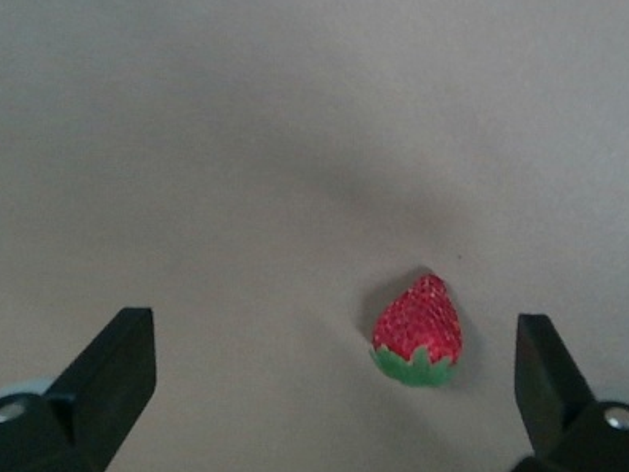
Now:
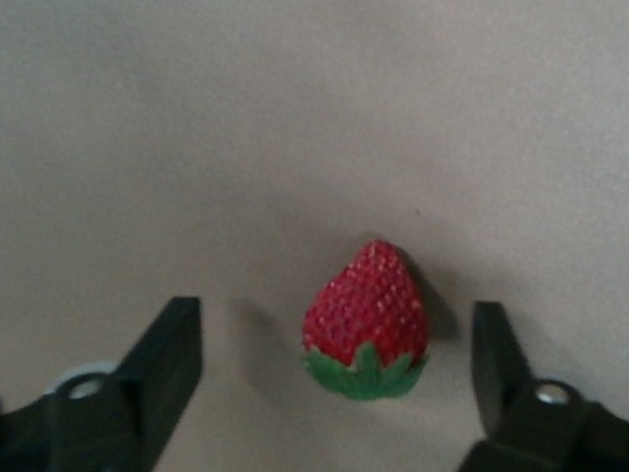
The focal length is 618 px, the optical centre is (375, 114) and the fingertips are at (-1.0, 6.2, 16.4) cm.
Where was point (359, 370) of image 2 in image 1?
[414, 365]
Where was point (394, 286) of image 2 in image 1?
[441, 308]
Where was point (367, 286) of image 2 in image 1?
[423, 307]
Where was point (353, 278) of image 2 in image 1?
[413, 301]
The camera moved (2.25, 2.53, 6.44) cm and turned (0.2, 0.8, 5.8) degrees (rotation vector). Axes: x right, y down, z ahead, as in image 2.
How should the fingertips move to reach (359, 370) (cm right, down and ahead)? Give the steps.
Same point in image 1: (414, 365)
Lens distortion: small
Without the rotation = (414, 365) rotated by (-0.2, -0.8, -5.8) degrees = (431, 362)
Parallax in x = 431 - 359 = 72 px
Pixels from centre = 431 - 375 = 56 px
Depth = (focal length × move right - pixels from centre × move ahead) / parallax = (618 × 2.25 - 56 × 6.44) / 72 = (1390.5 - 360.64) / 72 = 1029.86 / 72 = 14.3 cm
Right of the camera = (x - centre x) × depth / focal length = (359 - 375) × 14.3 / 618 = -0.4 cm
Down from the camera = (y - centre y) × depth / focal length = (370 - 114) × 14.3 / 618 = 5.9 cm
From the fingertips = (right, down, depth) - fingertips = (-0.4, 5.9, 14.3) - (-1.0, 6.2, 16.4) = (0.6, -0.3, -2.1) cm
Between the fingers? yes
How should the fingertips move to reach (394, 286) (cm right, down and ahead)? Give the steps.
Same point in image 1: (441, 308)
Lens distortion: small
Without the rotation = (441, 308) rotated by (-0.2, -0.8, -5.8) degrees = (452, 303)
Parallax in x = 452 - 394 = 58 px
Pixels from centre = 452 - 375 = 77 px
Depth = (focal length × move right - pixels from centre × move ahead) / parallax = (618 × 2.25 - 77 × 6.44) / 58 = (1390.5 - 495.88) / 58 = 894.62 / 58 = 15.4 cm
Right of the camera = (x - centre x) × depth / focal length = (394 - 375) × 15.4 / 618 = 0.5 cm
Down from the camera = (y - centre y) × depth / focal length = (286 - 114) × 15.4 / 618 = 4.3 cm
From the fingertips = (right, down, depth) - fingertips = (0.5, 4.3, 15.4) - (-1.0, 6.2, 16.4) = (1.5, -1.9, -1.0) cm
Between the fingers? no
